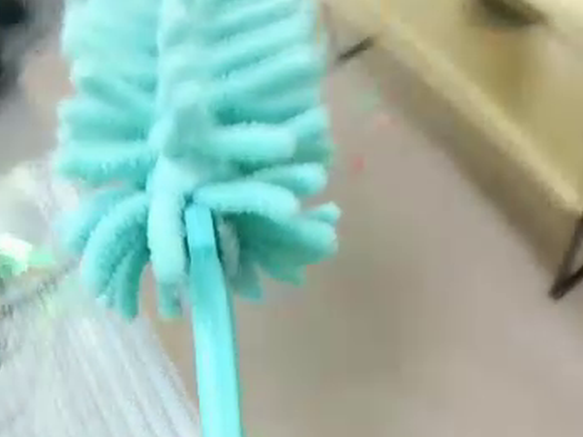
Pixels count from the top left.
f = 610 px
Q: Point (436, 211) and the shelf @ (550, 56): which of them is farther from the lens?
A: point (436, 211)
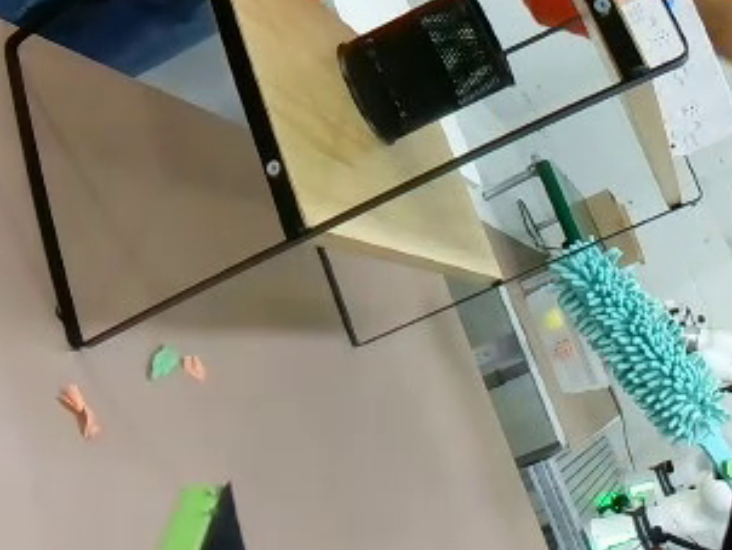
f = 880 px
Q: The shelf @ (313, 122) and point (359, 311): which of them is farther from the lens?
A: point (359, 311)
